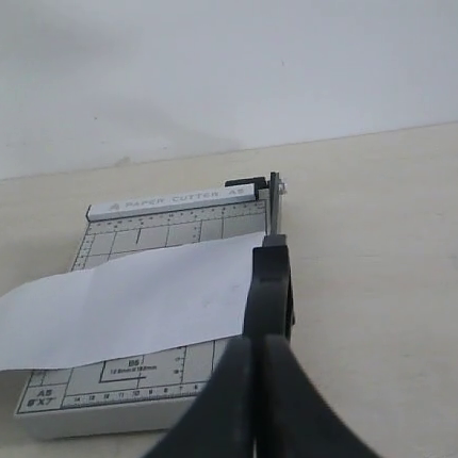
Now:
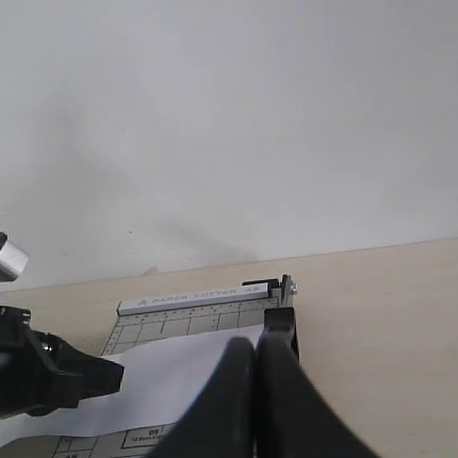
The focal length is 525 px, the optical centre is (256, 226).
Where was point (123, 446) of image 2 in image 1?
[101, 380]
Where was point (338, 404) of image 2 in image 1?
[331, 321]
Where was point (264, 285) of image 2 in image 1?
[250, 187]
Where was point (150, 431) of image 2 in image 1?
[130, 362]
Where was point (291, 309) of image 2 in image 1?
[282, 245]
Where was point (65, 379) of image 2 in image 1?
moved
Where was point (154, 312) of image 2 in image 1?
[129, 218]
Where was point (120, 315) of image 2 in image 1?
[91, 221]
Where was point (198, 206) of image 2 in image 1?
[171, 88]
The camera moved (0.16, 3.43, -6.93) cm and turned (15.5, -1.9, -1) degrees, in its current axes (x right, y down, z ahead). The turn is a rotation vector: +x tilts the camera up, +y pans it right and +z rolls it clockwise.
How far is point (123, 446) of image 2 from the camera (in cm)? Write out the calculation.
Same point in image 1: (101, 380)
Lens distortion: small
Without the rotation = (101, 380) rotated by (-15.5, 1.9, 1) degrees = (97, 546)
Shift in y = 546 - 446 = 100 px
Pixels from centre = 546 - 226 = 320 px
Depth = (focal length * move down - pixels from centre * move ahead) / shift = (525 * 3.43 - 320 * (-6.93)) / 100 = (1800.75 - (-2217.6)) / 100 = 4018.35 / 100 = 40.2 cm
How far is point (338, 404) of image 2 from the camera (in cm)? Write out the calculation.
Same point in image 1: (331, 321)
Lens distortion: small
Without the rotation = (331, 321) rotated by (-15.5, 1.9, 1) degrees = (354, 482)
Shift in y = 482 - 404 = 78 px
Pixels from centre = 482 - 226 = 256 px
Depth = (focal length * move down - pixels from centre * move ahead) / shift = (525 * 3.43 - 256 * (-6.93)) / 78 = (1800.75 - (-1774.08)) / 78 = 3574.83 / 78 = 45.8 cm
